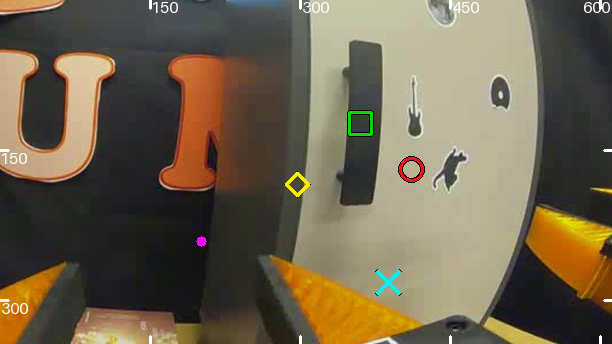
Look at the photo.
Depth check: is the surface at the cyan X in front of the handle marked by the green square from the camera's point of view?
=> No
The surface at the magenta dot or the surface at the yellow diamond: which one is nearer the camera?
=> The surface at the yellow diamond
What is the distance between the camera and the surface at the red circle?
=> 35.6 centimetres
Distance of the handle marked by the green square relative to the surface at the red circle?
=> 10.2 centimetres
